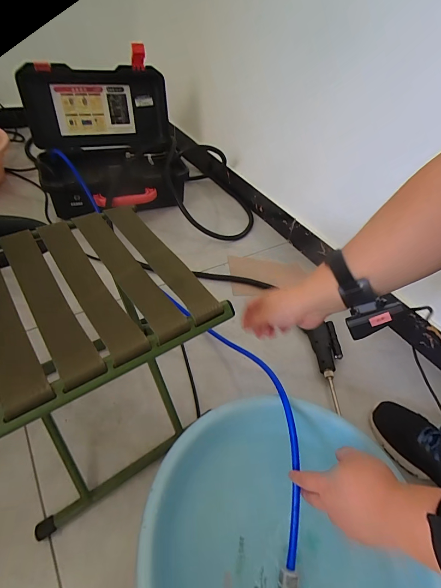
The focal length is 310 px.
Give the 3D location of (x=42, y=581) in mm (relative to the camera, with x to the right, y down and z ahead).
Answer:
(-225, 365, 397)

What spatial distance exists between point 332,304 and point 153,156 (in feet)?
2.782

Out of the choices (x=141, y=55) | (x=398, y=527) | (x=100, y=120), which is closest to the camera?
(x=398, y=527)

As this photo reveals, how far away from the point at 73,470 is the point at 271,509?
0.989 ft

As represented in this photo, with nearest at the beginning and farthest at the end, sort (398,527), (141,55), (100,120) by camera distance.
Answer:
1. (398,527)
2. (141,55)
3. (100,120)

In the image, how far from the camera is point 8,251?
1.281 ft

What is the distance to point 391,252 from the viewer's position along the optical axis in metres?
0.343

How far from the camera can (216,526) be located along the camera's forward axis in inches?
17.11

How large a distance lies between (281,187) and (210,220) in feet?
0.887

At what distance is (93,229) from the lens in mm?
433

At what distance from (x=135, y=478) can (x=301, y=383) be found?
35.0 centimetres

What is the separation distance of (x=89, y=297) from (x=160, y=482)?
0.827ft

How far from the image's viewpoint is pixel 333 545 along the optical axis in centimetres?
45.2

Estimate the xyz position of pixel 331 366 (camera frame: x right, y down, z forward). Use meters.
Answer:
(0.227, 0.150, 0.643)

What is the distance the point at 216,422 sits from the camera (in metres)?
0.472

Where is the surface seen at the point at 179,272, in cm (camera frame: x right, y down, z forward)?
(-4.9, -2.6, 37.5)

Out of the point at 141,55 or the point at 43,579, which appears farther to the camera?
the point at 141,55

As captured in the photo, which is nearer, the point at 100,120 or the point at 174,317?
the point at 174,317

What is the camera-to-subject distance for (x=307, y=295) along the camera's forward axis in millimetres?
412

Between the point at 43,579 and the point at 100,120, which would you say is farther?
the point at 100,120

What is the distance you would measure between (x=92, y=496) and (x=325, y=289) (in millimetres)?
445

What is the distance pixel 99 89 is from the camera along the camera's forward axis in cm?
92.6

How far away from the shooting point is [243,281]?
81.9 centimetres
